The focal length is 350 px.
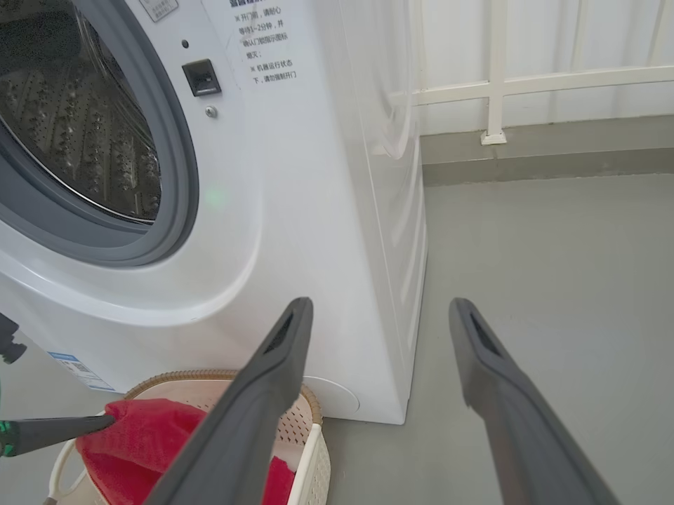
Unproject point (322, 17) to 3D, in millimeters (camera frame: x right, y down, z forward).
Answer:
(-8, -139, 215)

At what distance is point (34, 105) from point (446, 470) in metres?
0.817

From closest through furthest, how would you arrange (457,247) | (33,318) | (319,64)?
(319,64), (33,318), (457,247)

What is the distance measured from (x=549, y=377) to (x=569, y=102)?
97.0 cm

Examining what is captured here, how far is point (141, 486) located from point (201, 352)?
0.158 m

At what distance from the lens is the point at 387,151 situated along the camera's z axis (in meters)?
0.377

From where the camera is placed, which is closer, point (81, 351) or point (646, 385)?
point (646, 385)

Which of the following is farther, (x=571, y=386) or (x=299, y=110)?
(x=571, y=386)

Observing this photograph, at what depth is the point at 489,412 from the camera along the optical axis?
0.072m

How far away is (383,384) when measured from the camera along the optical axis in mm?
406

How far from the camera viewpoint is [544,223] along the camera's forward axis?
806 mm

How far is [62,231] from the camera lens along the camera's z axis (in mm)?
435

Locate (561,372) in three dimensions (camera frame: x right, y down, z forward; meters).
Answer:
(0.349, 0.186, 0.492)

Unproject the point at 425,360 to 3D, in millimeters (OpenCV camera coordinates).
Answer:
(151, 185, 567)

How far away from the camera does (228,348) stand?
0.438 meters

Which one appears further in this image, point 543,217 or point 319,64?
point 543,217

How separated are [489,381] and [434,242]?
790mm

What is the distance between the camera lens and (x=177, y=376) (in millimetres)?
484

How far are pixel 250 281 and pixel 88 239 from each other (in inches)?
9.03

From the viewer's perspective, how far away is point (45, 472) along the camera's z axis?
56.6 cm

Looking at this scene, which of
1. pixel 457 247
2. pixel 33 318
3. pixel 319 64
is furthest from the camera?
pixel 457 247

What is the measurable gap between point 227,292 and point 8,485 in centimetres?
57.9

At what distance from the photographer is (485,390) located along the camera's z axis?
75 millimetres
